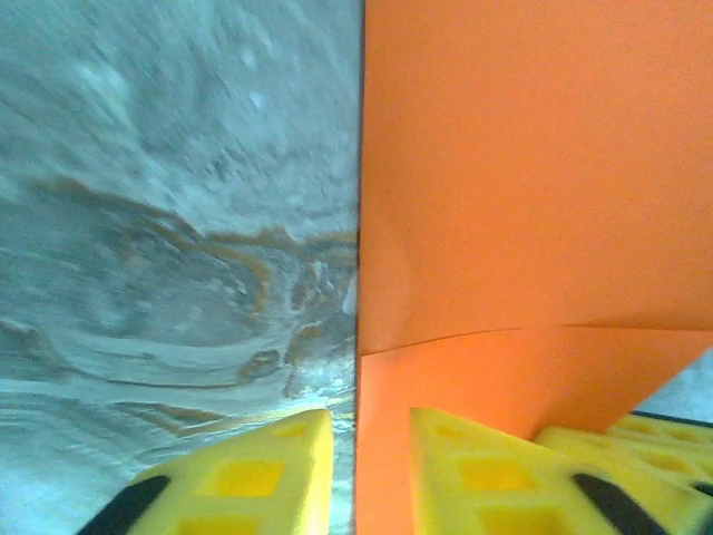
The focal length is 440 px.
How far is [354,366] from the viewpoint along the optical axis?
0.105 meters

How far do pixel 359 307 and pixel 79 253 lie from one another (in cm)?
5.5

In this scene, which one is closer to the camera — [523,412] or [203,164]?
[203,164]

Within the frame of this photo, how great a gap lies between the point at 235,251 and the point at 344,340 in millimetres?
34

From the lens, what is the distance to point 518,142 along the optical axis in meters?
0.097

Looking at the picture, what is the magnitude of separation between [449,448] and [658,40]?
4.00 inches

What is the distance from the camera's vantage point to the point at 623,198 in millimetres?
111

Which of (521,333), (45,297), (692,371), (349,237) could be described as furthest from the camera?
(692,371)

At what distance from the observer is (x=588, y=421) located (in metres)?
0.130

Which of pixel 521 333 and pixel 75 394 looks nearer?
pixel 75 394

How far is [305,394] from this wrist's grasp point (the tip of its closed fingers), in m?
0.018

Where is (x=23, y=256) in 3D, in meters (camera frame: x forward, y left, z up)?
(0.069, 0.054, 0.002)

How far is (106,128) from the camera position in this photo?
6.8 centimetres

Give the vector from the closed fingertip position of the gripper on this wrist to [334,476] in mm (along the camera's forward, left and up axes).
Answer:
(22, 9, -20)

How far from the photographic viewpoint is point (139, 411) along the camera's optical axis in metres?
0.086

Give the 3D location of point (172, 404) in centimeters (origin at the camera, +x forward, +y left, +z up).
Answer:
(8.8, 3.9, -2.8)

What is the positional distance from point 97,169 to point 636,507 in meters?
0.091

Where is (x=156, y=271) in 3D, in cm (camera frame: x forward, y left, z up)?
(7.8, 3.7, -0.1)

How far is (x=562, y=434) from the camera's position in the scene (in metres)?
0.120

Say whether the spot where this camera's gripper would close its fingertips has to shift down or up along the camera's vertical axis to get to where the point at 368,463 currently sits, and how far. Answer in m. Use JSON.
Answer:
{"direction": "down", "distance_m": 0.018}

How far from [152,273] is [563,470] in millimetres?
74

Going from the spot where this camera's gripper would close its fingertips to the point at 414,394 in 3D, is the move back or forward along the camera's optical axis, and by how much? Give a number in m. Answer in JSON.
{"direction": "forward", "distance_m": 0.021}

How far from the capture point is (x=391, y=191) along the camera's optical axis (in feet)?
0.303

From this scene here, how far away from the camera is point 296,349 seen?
9.7cm

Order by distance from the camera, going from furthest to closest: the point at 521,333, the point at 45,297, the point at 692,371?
1. the point at 692,371
2. the point at 521,333
3. the point at 45,297

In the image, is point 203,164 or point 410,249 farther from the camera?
point 410,249

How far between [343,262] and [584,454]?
0.079 m
